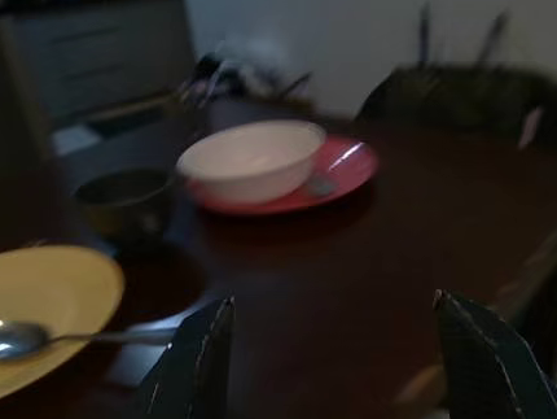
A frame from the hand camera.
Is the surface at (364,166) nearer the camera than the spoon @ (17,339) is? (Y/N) N.
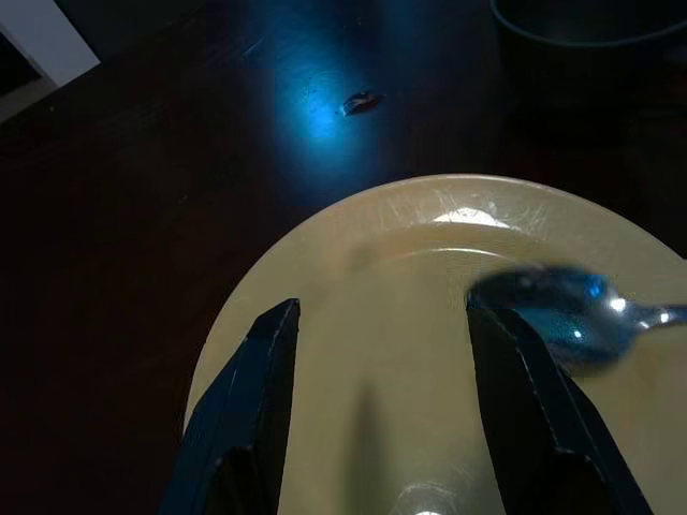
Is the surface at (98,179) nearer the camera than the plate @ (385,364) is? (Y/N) N.
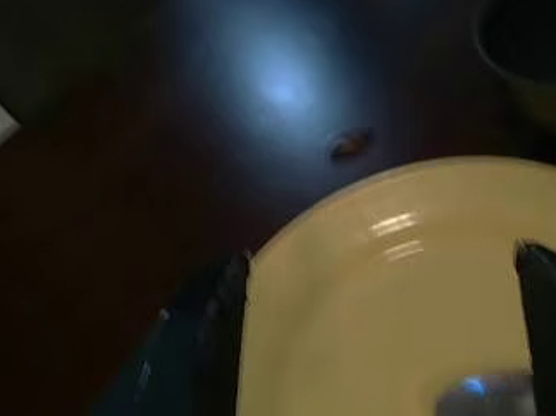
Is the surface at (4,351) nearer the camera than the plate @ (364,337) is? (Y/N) N.
